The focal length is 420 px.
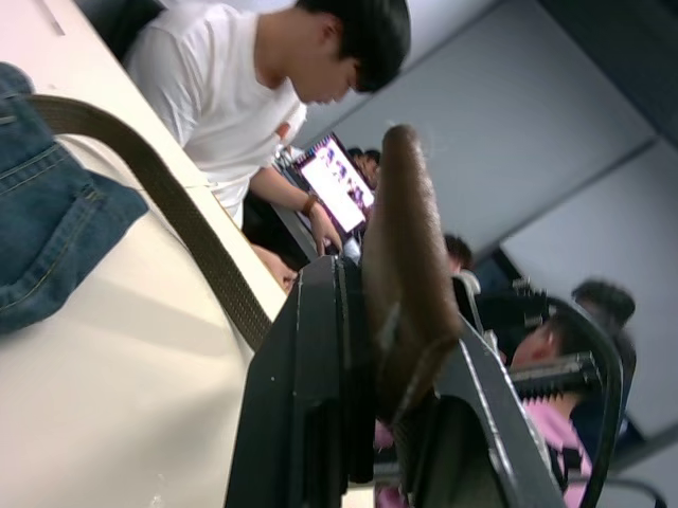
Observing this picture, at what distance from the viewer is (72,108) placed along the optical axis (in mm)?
277

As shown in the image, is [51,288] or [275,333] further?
[51,288]

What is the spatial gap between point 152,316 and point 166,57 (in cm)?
56.2

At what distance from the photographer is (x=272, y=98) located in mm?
827

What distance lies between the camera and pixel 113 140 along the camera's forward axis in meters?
0.299

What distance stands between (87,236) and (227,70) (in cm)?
61.9

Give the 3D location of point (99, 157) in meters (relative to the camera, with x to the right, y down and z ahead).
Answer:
(-0.168, -0.067, 0.288)

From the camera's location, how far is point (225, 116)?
79.8 cm

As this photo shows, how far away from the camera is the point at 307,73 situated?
0.841 meters

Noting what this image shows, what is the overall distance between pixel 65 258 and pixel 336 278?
19.5cm

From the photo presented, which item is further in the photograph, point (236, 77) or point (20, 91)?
point (236, 77)

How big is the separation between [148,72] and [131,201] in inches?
19.52

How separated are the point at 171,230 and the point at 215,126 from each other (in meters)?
0.550

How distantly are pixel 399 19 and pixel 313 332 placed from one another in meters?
0.843

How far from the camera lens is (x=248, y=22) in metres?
0.761

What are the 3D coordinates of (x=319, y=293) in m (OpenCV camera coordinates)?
(-0.003, 0.007, 0.070)

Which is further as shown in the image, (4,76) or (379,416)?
(4,76)

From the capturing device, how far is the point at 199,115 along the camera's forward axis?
2.449ft

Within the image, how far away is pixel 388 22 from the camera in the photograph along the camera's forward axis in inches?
30.01

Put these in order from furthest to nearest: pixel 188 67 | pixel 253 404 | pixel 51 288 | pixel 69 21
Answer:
pixel 188 67 > pixel 69 21 > pixel 51 288 > pixel 253 404

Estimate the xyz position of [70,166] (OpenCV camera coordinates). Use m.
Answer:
(-0.159, -0.052, 0.244)

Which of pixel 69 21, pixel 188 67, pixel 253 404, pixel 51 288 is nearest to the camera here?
pixel 253 404

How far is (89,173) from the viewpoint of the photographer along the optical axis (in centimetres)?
25.7
